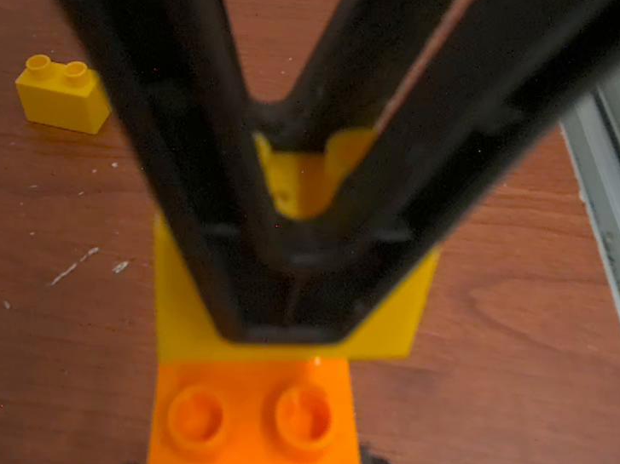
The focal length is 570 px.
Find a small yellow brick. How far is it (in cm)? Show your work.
Location: (60, 90)
Edge pixels: (56, 126), (69, 63)
Size in pixels = √((69 − 56)² + (126 − 63)²) = 64 px
Real size ≈ 2.5 cm
Depth = focal length × real size / size in pixels = 570 × 2.5 / 64 = 22.3 cm
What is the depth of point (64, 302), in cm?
17.7
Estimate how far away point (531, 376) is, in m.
0.16
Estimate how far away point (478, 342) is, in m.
0.17
